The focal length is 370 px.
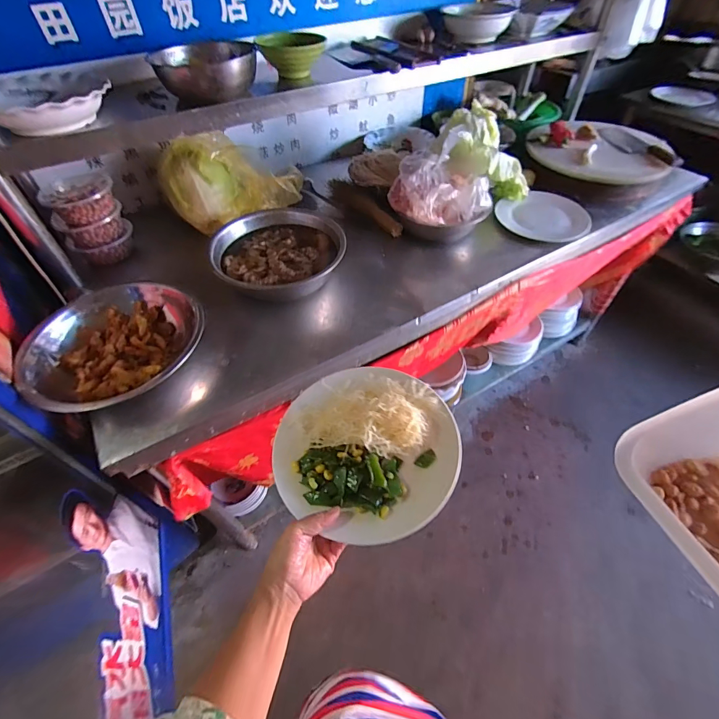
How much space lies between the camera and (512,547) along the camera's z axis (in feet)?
4.14

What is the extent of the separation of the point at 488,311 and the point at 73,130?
3.262 ft

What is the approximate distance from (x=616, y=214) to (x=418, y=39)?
84.4 centimetres

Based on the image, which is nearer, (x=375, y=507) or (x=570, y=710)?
(x=375, y=507)

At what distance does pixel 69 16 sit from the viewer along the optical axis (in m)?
0.84

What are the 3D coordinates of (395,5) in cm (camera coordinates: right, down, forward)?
(11.3, -112.2, 117.6)

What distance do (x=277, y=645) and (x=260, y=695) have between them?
39 millimetres

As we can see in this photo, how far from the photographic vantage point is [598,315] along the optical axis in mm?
1769

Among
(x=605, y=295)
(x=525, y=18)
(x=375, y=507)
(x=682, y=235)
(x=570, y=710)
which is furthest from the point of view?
(x=682, y=235)

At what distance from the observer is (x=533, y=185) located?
122.0 cm

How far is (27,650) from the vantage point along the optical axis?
1.07 m

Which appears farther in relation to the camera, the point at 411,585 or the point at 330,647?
the point at 411,585

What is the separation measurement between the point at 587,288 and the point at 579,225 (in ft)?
2.38

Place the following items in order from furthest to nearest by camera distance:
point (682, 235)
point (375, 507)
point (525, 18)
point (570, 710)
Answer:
1. point (682, 235)
2. point (525, 18)
3. point (570, 710)
4. point (375, 507)

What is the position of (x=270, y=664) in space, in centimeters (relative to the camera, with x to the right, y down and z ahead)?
(-8.8, 30.2, 36.7)

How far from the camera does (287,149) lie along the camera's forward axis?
4.169 ft

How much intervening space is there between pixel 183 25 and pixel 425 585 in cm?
174.8

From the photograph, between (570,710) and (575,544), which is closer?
(570,710)

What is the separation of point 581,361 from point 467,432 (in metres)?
0.86

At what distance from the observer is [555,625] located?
112.7 centimetres

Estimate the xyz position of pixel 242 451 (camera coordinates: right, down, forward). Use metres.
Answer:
(-0.259, 0.203, 0.821)

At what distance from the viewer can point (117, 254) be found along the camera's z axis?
3.143 ft

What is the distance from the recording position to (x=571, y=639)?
1.10m
